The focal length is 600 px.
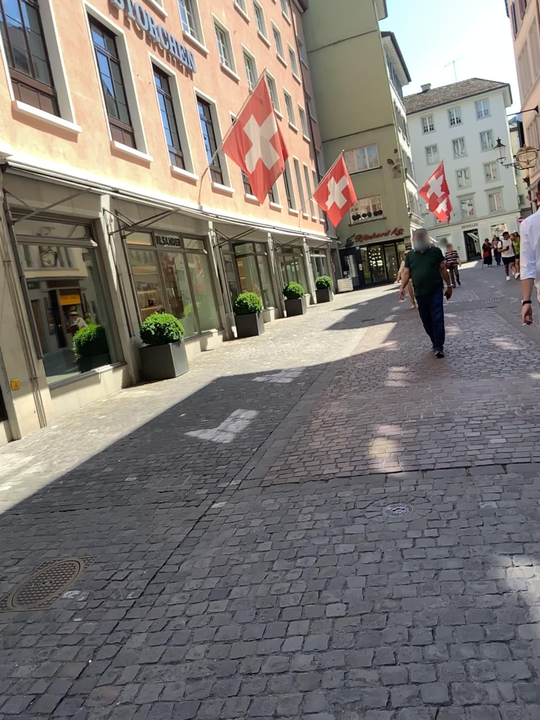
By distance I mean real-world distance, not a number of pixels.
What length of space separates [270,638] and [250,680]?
9.3 inches

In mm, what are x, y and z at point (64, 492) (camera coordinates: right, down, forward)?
(-1575, 1025, 4594)

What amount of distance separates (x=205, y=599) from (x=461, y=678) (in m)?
1.21

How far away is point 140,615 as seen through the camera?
2668mm

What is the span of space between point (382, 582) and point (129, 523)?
1.85 m

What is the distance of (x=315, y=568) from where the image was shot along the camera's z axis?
278 centimetres

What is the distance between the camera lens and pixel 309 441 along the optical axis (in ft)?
16.0

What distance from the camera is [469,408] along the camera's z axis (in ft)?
16.0

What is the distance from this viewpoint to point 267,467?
14.6 feet

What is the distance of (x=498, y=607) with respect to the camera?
87.4 inches

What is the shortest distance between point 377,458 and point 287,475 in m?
0.63

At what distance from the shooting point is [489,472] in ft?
11.5

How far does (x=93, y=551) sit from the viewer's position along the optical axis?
3453mm

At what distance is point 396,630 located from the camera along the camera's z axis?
7.18 feet

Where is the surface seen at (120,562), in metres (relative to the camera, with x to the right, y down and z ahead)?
(-0.81, 1.10, 3.25)

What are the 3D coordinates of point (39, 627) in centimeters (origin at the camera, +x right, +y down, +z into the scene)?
(-106, 123, 274)
